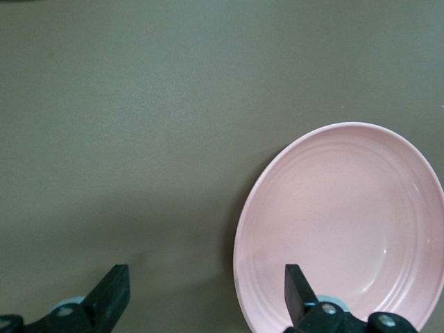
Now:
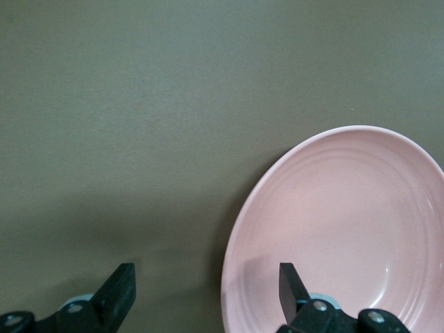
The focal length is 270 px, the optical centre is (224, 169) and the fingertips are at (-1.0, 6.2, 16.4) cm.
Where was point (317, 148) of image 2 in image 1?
[311, 144]
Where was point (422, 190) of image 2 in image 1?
[409, 175]
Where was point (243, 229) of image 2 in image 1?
[249, 218]
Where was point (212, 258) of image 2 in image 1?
[224, 244]
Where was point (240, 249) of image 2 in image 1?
[247, 236]
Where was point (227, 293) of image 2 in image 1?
[239, 272]
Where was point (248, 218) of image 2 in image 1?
[253, 208]
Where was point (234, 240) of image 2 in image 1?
[241, 229]
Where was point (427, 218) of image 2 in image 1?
[415, 200]
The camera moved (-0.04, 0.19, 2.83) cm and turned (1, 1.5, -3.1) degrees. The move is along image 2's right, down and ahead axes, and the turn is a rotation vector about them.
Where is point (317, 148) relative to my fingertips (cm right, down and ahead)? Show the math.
Match in image 1: (311, 144)
Lens distortion: small
Corrected for the turn = (311, 144) rotated by (-1, -1.5, 3.1) degrees = (304, 153)
Parallax in x = 304 − 317 = -13 px
Pixels from centre = 304 − 224 = 80 px
Depth = (focal length × move right − pixels from centre × move ahead) ÷ parallax = (270 × (-0.04) − 80 × 2.83) ÷ (-13) = (-10.8 − 226.4) ÷ (-13) = -237.2 ÷ (-13) = 18.2 cm
Right of the camera = (x − centre x) × depth ÷ focal length = (317 − 224) × 18.2 ÷ 270 = 6.3 cm
Down from the camera = (y − centre y) × depth ÷ focal length = (148 − 169) × 18.2 ÷ 270 = -1.4 cm
Offset = (right, down, depth) − fingertips = (6.3, -1.4, 18.2) − (-1.0, 6.2, 16.4) = (7.3, -7.6, 1.8) cm
Is that point where the fingertips would close? no
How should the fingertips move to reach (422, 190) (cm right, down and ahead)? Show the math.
Match in image 1: (409, 175)
Lens distortion: small
Corrected for the turn = (409, 175) rotated by (-1, -1.5, 3.1) degrees = (398, 189)
Parallax in x = 398 − 422 = -24 px
Pixels from centre = 398 − 224 = 174 px
Depth = (focal length × move right − pixels from centre × move ahead) ÷ parallax = (270 × (-0.04) − 174 × 2.83) ÷ (-24) = (-10.8 − 492.42) ÷ (-24) = -503.22 ÷ (-24) = 21.0 cm
Right of the camera ≈ 15.7 cm
Down from the camera ≈ 1.6 cm
Offset = (right, down, depth) − fingertips = (15.7, 1.6, 21.0) − (-1.0, 6.2, 16.4) = (16.7, -4.6, 4.6) cm
Is that point where the fingertips would close? no
